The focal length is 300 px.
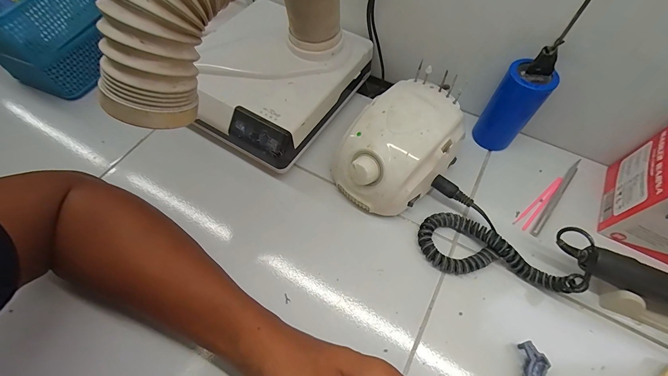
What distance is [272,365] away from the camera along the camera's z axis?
0.206 m

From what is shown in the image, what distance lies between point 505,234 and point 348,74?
10.15 inches

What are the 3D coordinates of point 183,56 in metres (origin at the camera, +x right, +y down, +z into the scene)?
(-0.098, -0.085, 0.194)

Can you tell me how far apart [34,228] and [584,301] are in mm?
502

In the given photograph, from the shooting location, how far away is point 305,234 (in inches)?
15.84

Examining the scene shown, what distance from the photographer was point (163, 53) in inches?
7.28

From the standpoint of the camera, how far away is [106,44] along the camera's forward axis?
179mm

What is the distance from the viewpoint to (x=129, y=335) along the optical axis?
272mm

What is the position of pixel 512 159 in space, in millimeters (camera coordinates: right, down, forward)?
(226, -35, 378)

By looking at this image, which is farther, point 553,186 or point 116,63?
point 553,186

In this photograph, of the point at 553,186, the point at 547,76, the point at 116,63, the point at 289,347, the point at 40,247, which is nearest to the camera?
the point at 116,63

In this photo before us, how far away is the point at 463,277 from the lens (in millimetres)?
307

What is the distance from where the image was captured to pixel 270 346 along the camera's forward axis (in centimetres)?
21.8

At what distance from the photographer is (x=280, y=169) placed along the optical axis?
13.44 inches

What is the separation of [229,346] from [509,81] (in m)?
0.369

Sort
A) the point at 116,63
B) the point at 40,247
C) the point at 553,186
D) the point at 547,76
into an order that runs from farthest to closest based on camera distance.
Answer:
the point at 553,186, the point at 547,76, the point at 40,247, the point at 116,63

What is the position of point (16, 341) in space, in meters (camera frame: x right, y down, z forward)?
(-0.293, 0.142, 0.277)

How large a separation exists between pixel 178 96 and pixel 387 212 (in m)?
0.224

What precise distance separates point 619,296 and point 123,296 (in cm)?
44.4

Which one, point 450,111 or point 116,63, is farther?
point 450,111

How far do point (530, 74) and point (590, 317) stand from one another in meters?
0.245

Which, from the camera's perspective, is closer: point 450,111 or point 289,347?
point 289,347

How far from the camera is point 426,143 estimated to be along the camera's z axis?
296 mm
